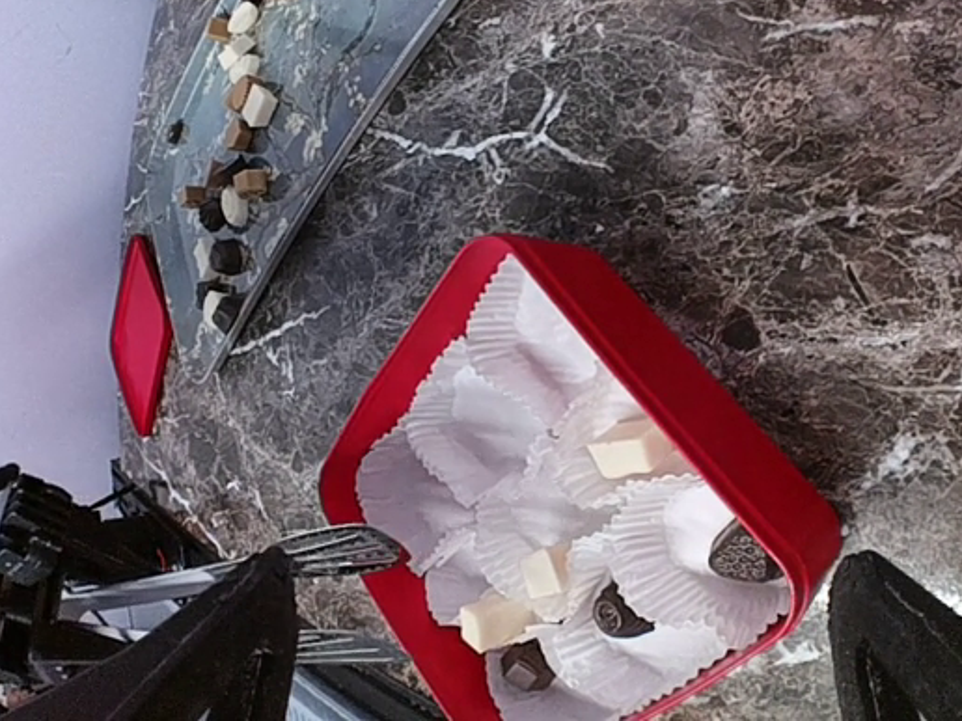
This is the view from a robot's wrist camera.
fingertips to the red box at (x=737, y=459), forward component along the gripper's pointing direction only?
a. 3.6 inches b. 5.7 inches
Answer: a
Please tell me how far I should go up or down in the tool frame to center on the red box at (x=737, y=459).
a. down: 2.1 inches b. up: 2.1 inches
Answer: a
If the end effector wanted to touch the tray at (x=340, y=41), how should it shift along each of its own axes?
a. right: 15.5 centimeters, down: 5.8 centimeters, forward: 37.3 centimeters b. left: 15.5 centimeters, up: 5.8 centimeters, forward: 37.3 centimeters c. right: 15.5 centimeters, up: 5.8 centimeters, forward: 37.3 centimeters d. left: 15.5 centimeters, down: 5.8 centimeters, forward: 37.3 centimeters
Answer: b
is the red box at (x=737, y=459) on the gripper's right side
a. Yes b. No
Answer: a
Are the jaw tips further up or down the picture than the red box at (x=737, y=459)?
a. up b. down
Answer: b
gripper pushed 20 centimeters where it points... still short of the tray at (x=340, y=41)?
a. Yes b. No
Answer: a
